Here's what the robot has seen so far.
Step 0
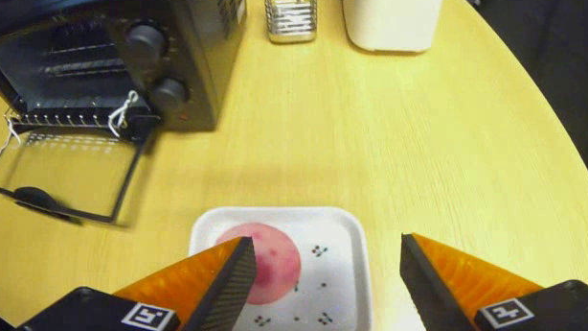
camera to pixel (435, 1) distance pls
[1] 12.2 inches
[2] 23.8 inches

[1]

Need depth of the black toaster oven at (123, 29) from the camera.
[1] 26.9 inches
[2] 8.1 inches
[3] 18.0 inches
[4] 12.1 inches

[2]

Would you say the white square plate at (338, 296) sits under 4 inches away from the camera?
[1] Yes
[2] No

[2]

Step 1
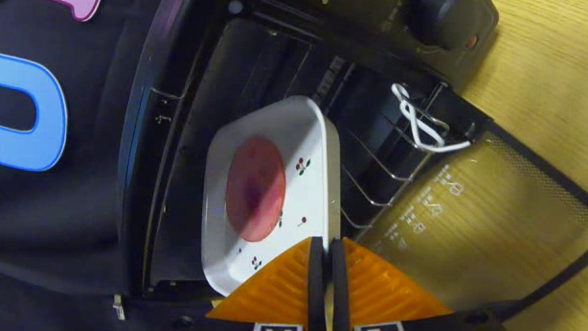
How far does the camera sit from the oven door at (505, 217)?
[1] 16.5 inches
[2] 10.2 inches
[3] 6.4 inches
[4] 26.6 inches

[3]

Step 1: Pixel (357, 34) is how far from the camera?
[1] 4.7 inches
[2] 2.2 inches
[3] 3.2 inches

[1]

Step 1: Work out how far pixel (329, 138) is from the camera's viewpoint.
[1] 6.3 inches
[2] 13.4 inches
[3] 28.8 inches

[1]

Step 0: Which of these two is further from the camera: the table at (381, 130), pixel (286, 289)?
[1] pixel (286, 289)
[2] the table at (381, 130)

[2]

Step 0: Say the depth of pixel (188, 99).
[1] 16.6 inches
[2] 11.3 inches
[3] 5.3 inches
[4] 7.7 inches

[2]

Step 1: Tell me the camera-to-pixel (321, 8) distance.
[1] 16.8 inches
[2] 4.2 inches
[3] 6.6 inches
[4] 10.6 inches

[2]

